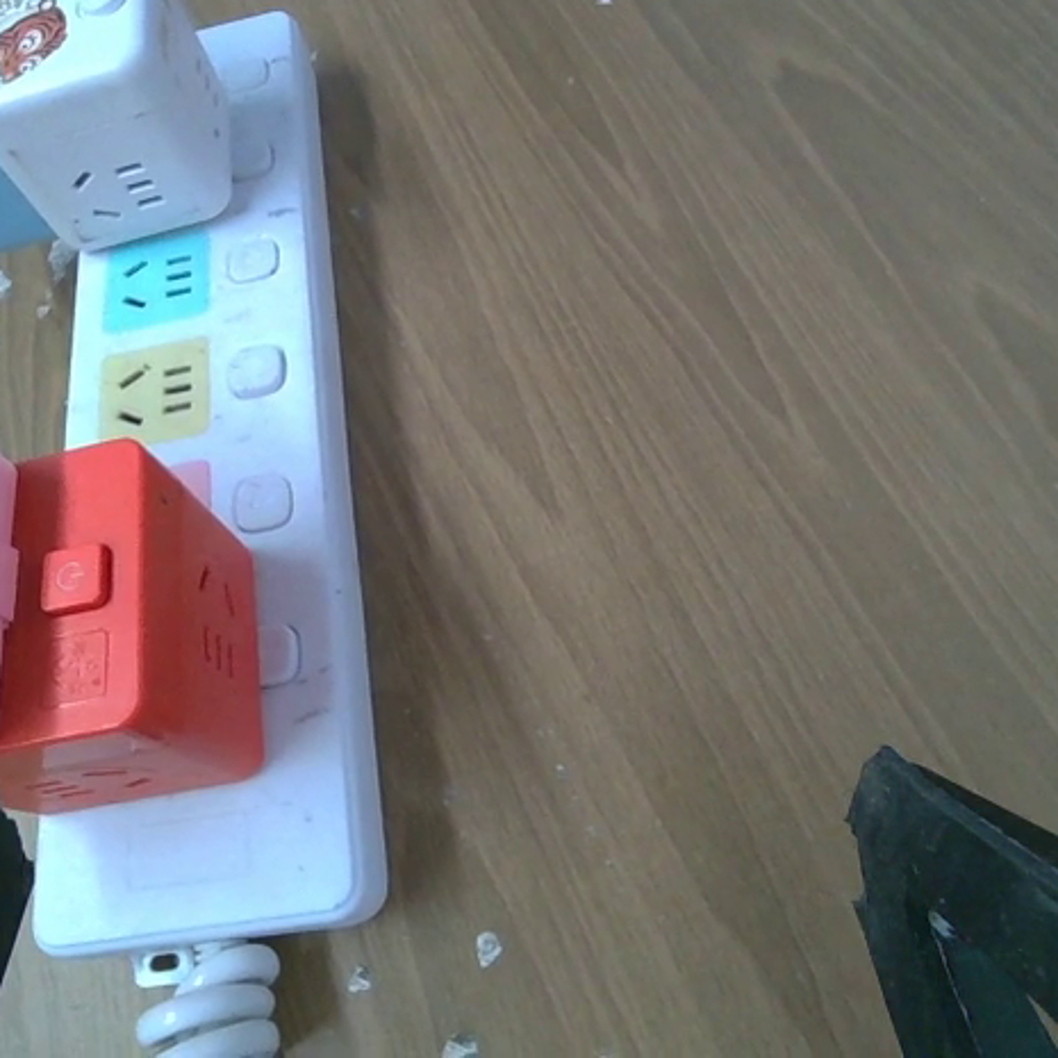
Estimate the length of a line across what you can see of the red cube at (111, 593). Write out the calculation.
Physical span ~ 7.8 cm
Endpoints: (104, 443), (122, 800)
Apparent span = sqrt((122 - 104)**2 + (800 - 443)**2) = 357 px
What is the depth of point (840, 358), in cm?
25.8
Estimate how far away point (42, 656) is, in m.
0.158
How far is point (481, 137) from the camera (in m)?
0.317
